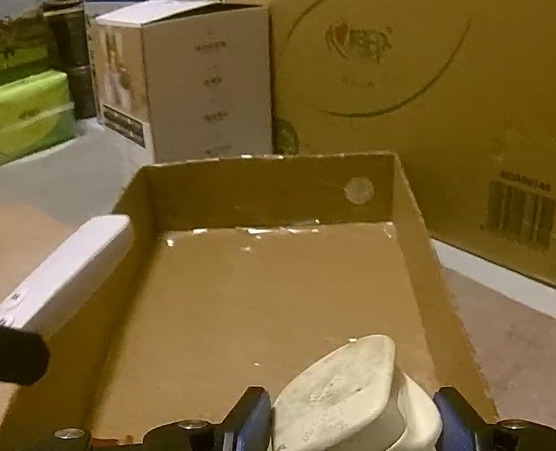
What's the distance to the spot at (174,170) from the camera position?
About 45.3 cm.

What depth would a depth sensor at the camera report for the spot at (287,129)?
About 54.9 cm.

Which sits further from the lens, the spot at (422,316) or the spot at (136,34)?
The spot at (136,34).

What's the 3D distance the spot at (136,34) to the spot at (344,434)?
About 41.1 cm.

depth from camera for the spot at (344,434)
About 11.3 cm.

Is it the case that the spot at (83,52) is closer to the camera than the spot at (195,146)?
No.

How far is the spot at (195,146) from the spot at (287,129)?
About 9.6 cm.

